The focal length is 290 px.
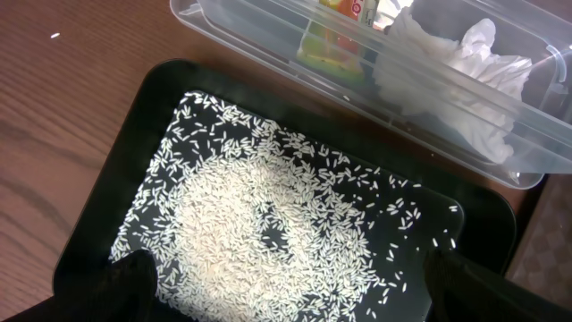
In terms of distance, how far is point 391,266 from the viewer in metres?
0.225

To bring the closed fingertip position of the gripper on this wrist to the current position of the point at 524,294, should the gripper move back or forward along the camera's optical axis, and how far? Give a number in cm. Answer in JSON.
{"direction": "back", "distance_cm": 3.3}

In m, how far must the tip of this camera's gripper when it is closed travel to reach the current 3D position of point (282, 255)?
0.137

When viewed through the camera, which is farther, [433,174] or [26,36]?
[26,36]

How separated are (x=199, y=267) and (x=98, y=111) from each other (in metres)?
0.153

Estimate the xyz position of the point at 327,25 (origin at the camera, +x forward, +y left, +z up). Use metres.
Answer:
(0.209, -0.029, 0.098)

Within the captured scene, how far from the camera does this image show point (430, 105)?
203mm

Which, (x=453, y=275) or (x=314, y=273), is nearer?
(x=453, y=275)

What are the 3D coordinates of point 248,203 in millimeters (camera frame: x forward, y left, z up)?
(229, 31, -33)

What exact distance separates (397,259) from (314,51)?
0.568 ft

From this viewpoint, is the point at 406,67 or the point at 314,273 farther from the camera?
the point at 314,273

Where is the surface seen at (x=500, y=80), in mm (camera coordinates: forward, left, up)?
(200, -148, 57)

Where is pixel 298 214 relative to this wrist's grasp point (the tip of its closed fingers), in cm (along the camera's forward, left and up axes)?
(13.2, -0.9, -0.7)

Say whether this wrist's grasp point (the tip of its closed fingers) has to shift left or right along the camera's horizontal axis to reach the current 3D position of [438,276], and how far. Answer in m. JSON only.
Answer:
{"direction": "right", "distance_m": 0.047}

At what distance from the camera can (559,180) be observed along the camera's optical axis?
22.2cm

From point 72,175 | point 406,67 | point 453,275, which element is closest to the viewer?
point 453,275

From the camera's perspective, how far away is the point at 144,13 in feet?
0.799

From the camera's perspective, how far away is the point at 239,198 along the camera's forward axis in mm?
229

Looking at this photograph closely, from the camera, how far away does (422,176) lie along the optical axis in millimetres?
222

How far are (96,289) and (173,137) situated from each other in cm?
17.9

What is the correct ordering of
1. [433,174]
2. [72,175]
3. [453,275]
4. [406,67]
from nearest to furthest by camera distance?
1. [453,275]
2. [406,67]
3. [433,174]
4. [72,175]

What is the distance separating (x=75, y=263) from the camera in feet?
0.665

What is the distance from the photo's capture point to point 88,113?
0.239 meters

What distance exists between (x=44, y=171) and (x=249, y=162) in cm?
17.1

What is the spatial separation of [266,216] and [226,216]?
0.031 m

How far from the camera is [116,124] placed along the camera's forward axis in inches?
9.38

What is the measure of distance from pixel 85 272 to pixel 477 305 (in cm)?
24.6
